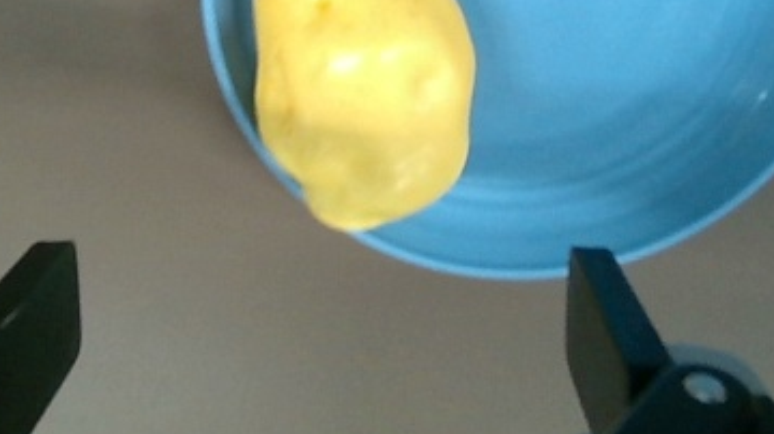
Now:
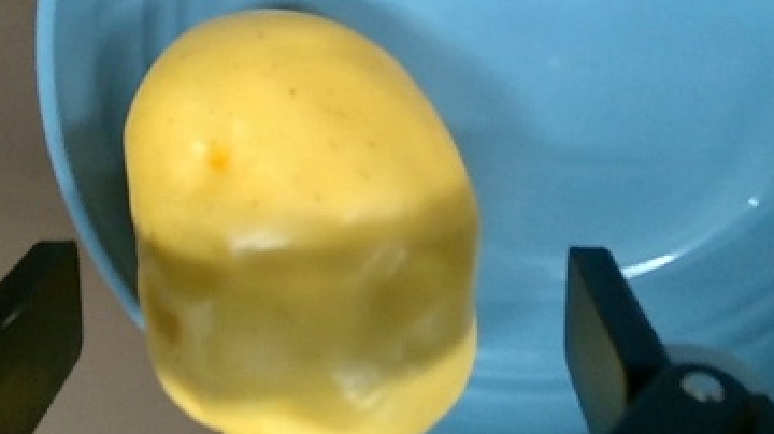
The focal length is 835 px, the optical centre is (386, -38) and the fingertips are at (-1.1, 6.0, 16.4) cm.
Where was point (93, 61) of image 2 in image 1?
out of view
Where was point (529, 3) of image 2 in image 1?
out of view
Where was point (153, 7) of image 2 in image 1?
out of view
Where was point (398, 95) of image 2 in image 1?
out of view
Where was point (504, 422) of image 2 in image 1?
[473, 228]
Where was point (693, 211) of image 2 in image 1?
[600, 89]
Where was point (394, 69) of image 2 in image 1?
out of view
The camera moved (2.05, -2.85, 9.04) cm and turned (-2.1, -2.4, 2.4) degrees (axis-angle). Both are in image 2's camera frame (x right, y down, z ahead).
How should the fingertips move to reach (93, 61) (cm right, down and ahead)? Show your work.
Same point in image 1: out of view, so can't triangulate
Depth by eye ≈ 15.9 cm
Right of the camera = (x − centre x) × depth ÷ focal length = (93 − 386) × 15.9 ÷ 835 = -5.6 cm
Down from the camera = (y − centre y) × depth ÷ focal length = (61 − (-38)) × 15.9 ÷ 835 = 1.9 cm
Offset = (right, down, depth) − fingertips = (-5.6, 1.9, 15.9) − (-1.1, 6.0, 16.4) = (-4.5, -4.1, -0.5) cm
Between the fingers? no
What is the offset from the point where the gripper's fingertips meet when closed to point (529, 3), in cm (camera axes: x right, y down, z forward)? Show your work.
Same point in image 1: out of view, so can't triangulate
Depth by eye ≈ 16.8 cm
Right of the camera = (x − centre x) × depth ÷ focal length = (529 − 386) × 16.8 ÷ 835 = 2.9 cm
Down from the camera = (y − centre y) × depth ÷ focal length = (3 − (-38)) × 16.8 ÷ 835 = 0.8 cm
Offset = (right, down, depth) − fingertips = (2.9, 0.8, 16.8) − (-1.1, 6.0, 16.4) = (4.0, -5.2, 0.4) cm
Between the fingers? no
